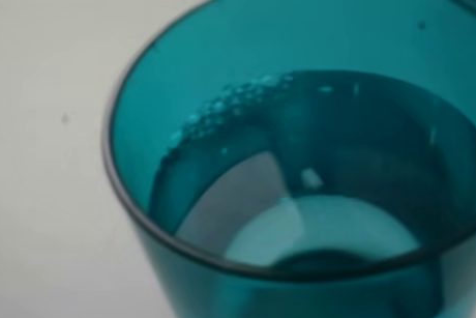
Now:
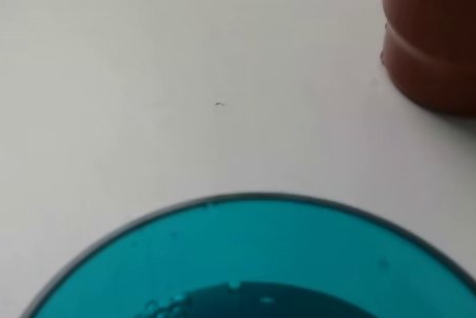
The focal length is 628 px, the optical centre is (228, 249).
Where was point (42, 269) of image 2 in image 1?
hidden
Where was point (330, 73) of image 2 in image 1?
out of view
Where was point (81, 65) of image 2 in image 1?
out of view
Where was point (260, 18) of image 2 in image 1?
out of view
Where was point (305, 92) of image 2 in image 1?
out of view
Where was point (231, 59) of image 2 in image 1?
out of view
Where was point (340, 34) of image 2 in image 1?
out of view
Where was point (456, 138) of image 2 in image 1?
out of view
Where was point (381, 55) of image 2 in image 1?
out of view
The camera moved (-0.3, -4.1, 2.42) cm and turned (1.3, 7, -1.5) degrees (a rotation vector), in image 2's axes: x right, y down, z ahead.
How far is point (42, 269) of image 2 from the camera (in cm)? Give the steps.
Same point in image 1: hidden, so can't triangulate
Estimated depth: about 20.8 cm
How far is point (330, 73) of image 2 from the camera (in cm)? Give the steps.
Same point in image 1: out of view, so can't triangulate
Estimated depth: about 25.8 cm
